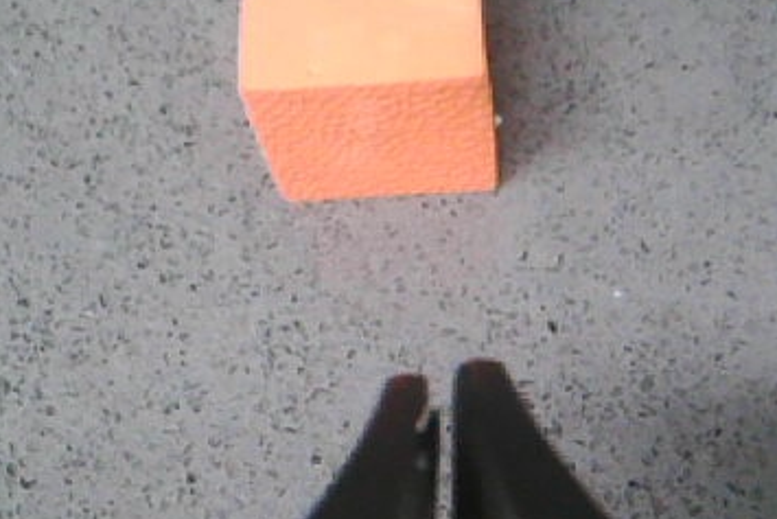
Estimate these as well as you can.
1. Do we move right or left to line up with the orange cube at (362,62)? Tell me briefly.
Looks like left.
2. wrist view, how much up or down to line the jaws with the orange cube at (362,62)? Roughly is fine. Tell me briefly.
About 4 millimeters up.
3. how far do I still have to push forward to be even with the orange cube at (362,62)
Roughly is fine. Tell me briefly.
Looks like 142 millimeters.
